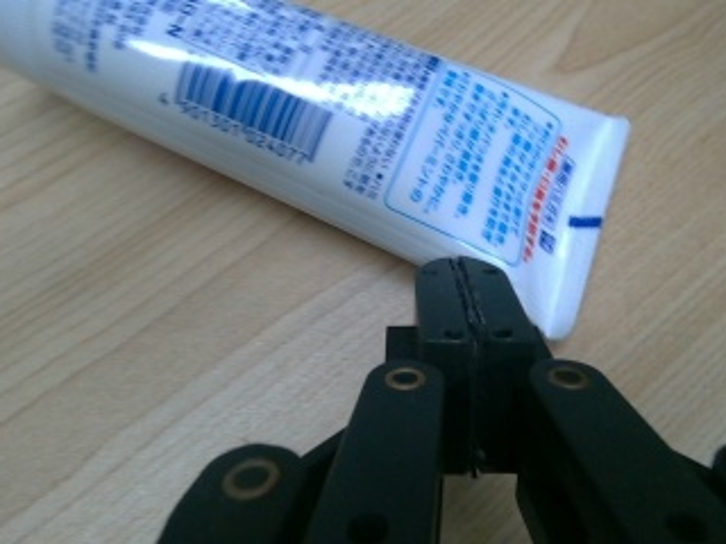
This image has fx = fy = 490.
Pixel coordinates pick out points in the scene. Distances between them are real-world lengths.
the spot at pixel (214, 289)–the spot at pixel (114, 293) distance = 1 inch
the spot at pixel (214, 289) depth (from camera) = 5 inches
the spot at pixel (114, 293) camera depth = 5 inches
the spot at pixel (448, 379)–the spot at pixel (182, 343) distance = 3 inches
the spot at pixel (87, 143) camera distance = 5 inches
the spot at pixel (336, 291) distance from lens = 5 inches
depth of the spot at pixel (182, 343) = 5 inches
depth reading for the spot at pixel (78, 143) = 5 inches
